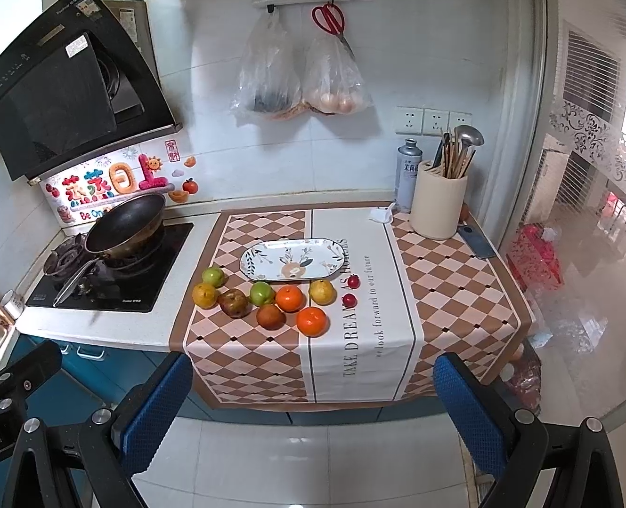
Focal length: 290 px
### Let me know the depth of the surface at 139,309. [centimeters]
It's about 68.0 centimeters away.

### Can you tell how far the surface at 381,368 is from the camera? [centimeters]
Approximately 63.4 centimeters.

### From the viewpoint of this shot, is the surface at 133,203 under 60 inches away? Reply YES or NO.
YES

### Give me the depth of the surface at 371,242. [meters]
Somewhere near 0.835 meters.

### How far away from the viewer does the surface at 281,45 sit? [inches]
Approximately 23.9 inches.

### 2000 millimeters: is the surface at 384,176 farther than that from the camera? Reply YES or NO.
NO

